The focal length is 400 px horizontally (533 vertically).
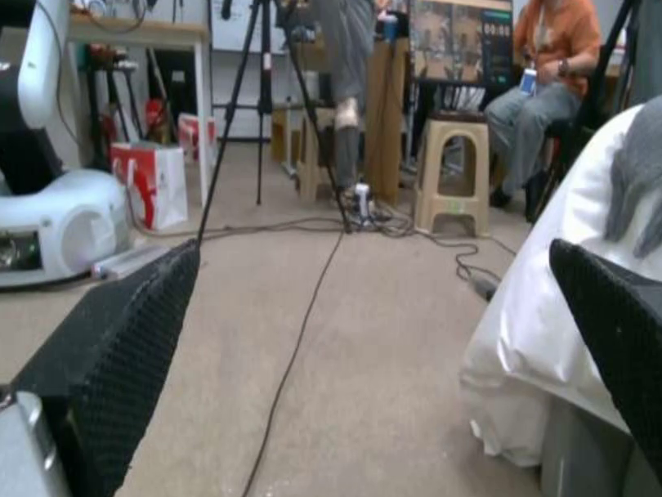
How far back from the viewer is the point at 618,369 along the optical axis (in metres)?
0.095

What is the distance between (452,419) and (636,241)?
518 millimetres

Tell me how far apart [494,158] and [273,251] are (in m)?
1.551

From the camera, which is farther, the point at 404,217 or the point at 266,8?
the point at 404,217

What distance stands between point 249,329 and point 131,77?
79.02 inches

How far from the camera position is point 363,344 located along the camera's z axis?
112.2 centimetres

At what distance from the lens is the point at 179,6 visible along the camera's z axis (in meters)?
2.834

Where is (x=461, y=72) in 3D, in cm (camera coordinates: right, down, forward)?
(65.3, -66.1, 196.5)

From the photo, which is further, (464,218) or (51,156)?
(464,218)

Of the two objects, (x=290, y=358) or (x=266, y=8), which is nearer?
(x=290, y=358)

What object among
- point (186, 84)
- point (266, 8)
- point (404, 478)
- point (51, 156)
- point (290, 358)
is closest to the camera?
point (404, 478)

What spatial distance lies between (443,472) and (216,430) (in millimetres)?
456

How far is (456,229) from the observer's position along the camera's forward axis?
6.745 ft

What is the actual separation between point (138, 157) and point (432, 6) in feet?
4.732

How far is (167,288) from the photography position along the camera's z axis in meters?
0.097

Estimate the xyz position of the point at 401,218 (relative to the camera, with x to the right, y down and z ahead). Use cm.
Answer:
(38.5, -12.1, 214.7)

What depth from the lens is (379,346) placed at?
1119 mm

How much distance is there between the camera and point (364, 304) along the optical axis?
4.330 ft

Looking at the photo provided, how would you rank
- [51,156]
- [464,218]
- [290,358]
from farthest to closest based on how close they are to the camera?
[464,218]
[51,156]
[290,358]

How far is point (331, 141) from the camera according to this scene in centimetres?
235.6

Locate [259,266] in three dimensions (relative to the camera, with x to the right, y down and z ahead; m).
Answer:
(-0.263, 0.051, 1.481)

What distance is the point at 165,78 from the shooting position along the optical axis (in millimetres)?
3073

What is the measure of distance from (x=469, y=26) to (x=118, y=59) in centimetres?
193.8
